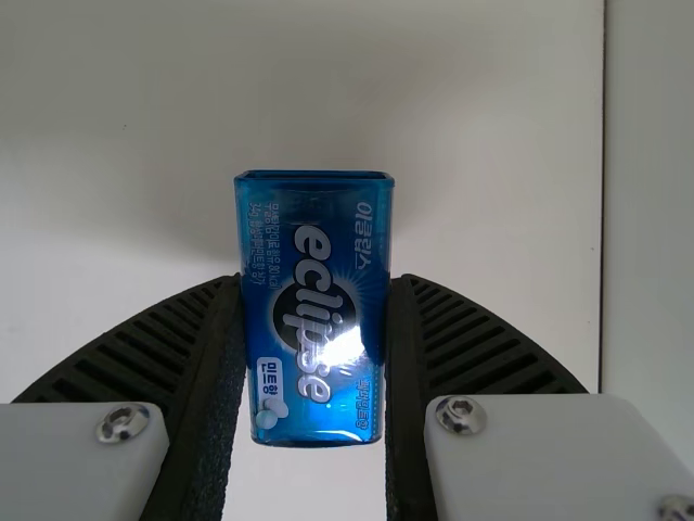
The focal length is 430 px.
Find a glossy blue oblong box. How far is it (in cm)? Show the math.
Location: (313, 407)
Edge pixels: (245, 308), (385, 308)
Size in the image = 385 - 245 = 140 px
Real size ≈ 3.5 cm
Depth = focal length × real size / size in the image = 430 × 3.5 / 140 = 10.8 cm
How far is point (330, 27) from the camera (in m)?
0.14
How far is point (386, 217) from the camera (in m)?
0.10
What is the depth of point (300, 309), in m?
0.11
